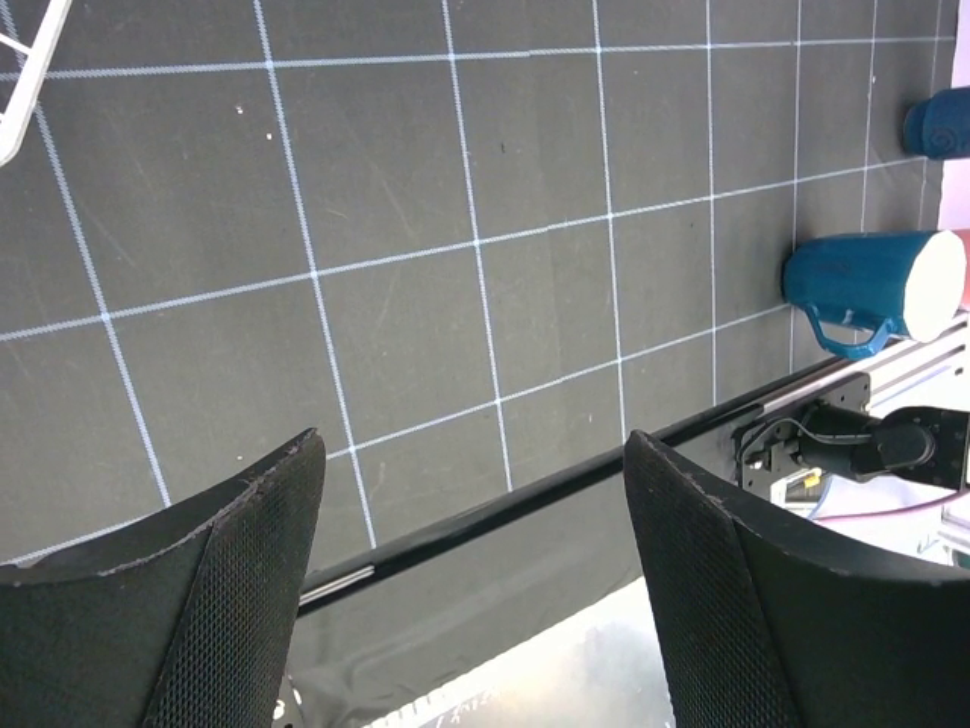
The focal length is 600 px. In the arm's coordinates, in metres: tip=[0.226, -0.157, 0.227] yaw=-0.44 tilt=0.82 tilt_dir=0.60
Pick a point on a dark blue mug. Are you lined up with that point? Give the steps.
Dark blue mug: at (884, 284)
Spot straight below the gripper: (293, 335)
Gap right in the image ~ 0.410 m
Gap up in the image ~ 0.023 m
Image right, in the arm's axes = (cos(yaw), sin(yaw)) = (cos(-0.44), sin(-0.44)) = (0.905, -0.426)
Image up, in the arm's axes = (-sin(yaw), cos(yaw)) = (0.426, 0.905)
Move = gap right * image right + gap up * image up = 0.410 * (0.905, -0.426) + 0.023 * (0.426, 0.905) = (0.381, -0.154) m
Goal = tip + move = (0.226, -0.157) + (0.381, -0.154) = (0.607, -0.311) m
Distance to move = sqrt(0.381**2 + (-0.154)**2) = 0.411 m
Lined up (within 0.02 m)? 0.411 >= 0.02, so no
